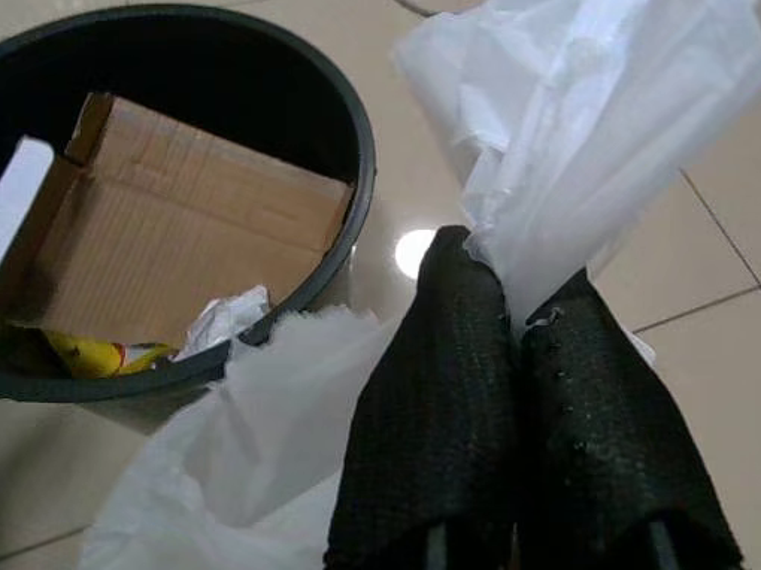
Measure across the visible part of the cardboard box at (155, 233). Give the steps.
True size ≈ 14.8 cm
Edges: (114, 341), (195, 129)
Apparent size = √((195 − 114)² + (341 − 129)²) = 227 px
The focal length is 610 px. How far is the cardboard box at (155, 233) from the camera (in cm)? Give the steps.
Distance = focal length × true size ÷ apparent size = 610 × 14.8 ÷ 227 = 39.8 cm
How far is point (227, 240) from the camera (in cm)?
41.3
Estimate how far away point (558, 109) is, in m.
0.086
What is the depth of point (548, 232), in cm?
7.8
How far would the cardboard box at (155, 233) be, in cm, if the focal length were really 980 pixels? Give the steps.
Distance = focal length × true size ÷ apparent size = 980 × 14.8 ÷ 227 = 63.9 cm
